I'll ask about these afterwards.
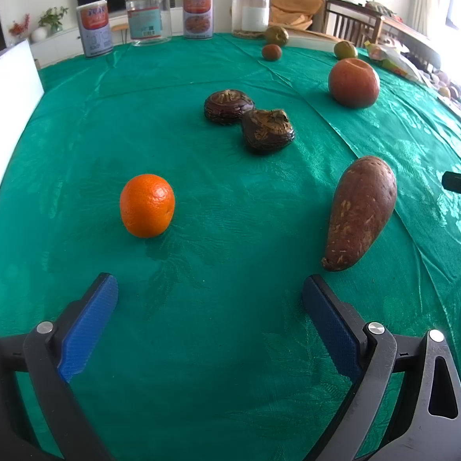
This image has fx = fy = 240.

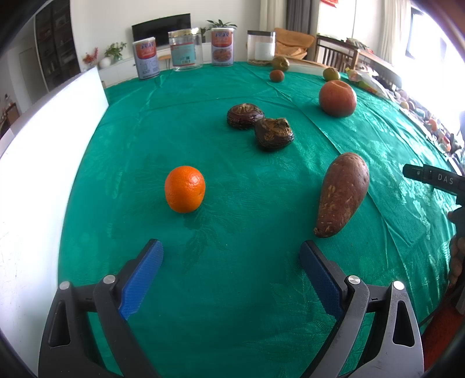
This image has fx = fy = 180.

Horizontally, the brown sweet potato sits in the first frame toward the right.
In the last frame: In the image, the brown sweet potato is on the right.
